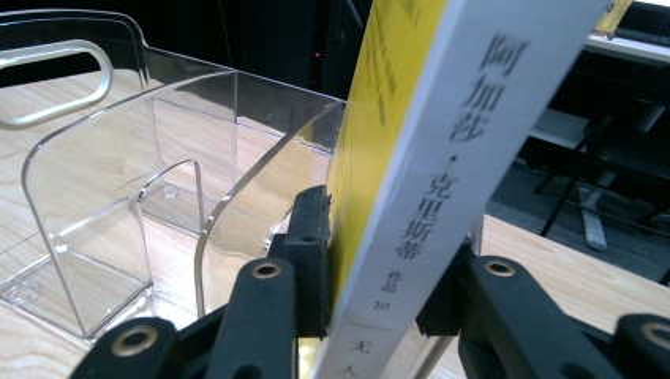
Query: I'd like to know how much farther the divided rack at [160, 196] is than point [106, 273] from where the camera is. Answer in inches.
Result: Approx. 4.3 inches
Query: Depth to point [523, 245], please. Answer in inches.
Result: Approx. 12.9 inches
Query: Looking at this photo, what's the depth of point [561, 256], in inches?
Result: Approx. 12.7 inches
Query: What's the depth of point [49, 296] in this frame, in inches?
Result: Approx. 8.4 inches
